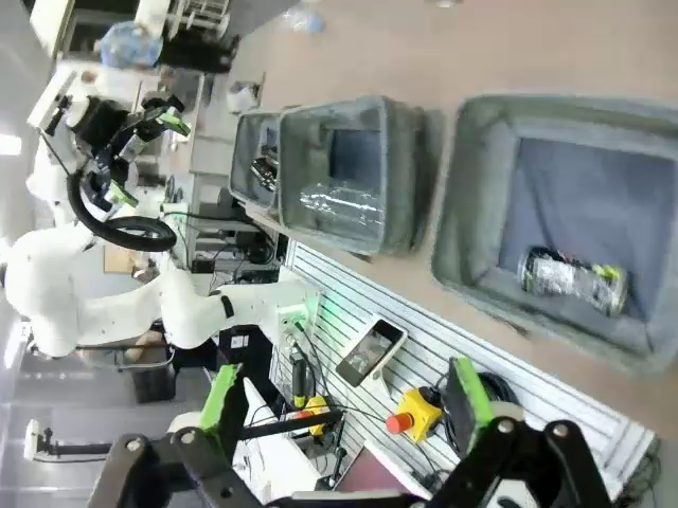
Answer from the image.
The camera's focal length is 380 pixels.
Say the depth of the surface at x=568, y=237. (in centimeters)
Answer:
36.0
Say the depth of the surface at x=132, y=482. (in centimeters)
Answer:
8.3
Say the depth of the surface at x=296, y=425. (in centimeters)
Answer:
68.9
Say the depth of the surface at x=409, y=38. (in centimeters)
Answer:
55.6
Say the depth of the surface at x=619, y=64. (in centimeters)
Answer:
29.3
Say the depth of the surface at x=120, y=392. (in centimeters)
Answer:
349.8
